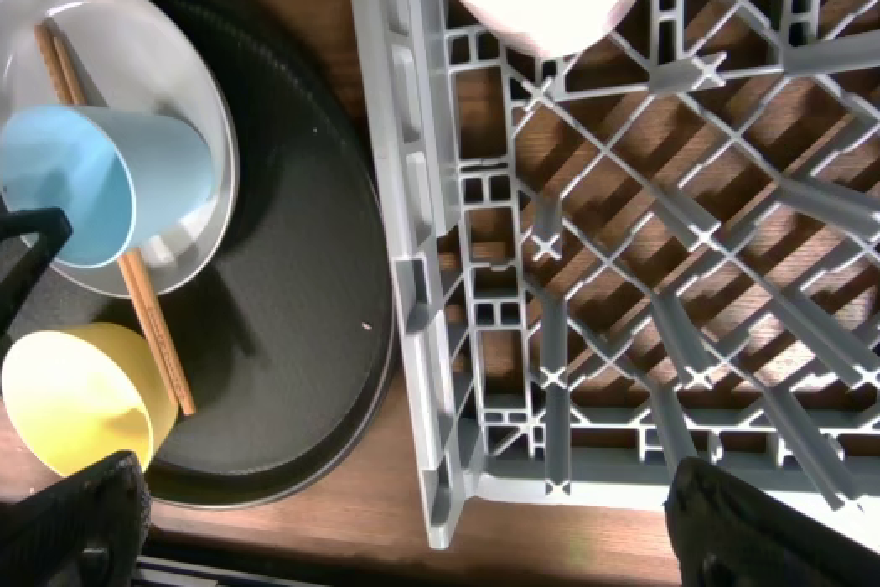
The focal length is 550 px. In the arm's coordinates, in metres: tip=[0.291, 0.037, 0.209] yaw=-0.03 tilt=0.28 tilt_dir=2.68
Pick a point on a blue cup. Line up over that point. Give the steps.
Blue cup: at (109, 165)
Where the gripper would land: (506, 231)
Error right in the picture: about -0.182 m
Error up in the picture: about 0.036 m
Picture right, in the arm's axes = (cos(yaw), sin(yaw)) = (cos(-0.03), sin(-0.03)) = (1.000, -0.030)
Picture up, in the arm's axes = (-sin(yaw), cos(yaw)) = (0.030, 1.000)
Move = error right * picture right + error up * picture up = -0.182 * (1.000, -0.030) + 0.036 * (0.030, 1.000) = (-0.181, 0.041) m
New position = tip + move = (0.291, 0.037) + (-0.181, 0.041) = (0.110, 0.078) m
Length of the move = sqrt((-0.181)^2 + 0.041^2) = 0.186 m
Lined up before moving (within 0.02 m)? 0.186 >= 0.02, so no
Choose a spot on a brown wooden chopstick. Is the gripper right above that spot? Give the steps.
Brown wooden chopstick: at (52, 49)
Where the gripper would land: (506, 231)
Error right in the picture: about -0.272 m
Error up in the picture: about 0.095 m
Picture right, in the arm's axes = (cos(yaw), sin(yaw)) = (cos(-0.03), sin(-0.03)) = (1.000, -0.030)
Picture up, in the arm's axes = (-sin(yaw), cos(yaw)) = (0.030, 1.000)
Move = error right * picture right + error up * picture up = -0.272 * (1.000, -0.030) + 0.095 * (0.030, 1.000) = (-0.269, 0.103) m
New position = tip + move = (0.291, 0.037) + (-0.269, 0.103) = (0.022, 0.140) m
Length of the move = sqrt((-0.269)^2 + 0.103^2) = 0.288 m
Lined up (within 0.02 m)? 0.288 >= 0.02, so no
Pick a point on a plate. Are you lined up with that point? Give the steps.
Plate: at (143, 69)
Where the gripper would land: (506, 231)
Error right in the picture: about -0.215 m
Error up in the picture: about 0.083 m
Picture right, in the arm's axes = (cos(yaw), sin(yaw)) = (cos(-0.03), sin(-0.03)) = (1.000, -0.030)
Picture up, in the arm's axes = (-sin(yaw), cos(yaw)) = (0.030, 1.000)
Move = error right * picture right + error up * picture up = -0.215 * (1.000, -0.030) + 0.083 * (0.030, 1.000) = (-0.213, 0.089) m
New position = tip + move = (0.291, 0.037) + (-0.213, 0.089) = (0.078, 0.126) m
Length of the move = sqrt((-0.213)^2 + 0.089^2) = 0.231 m
Lined up (within 0.02 m)? 0.231 >= 0.02, so no
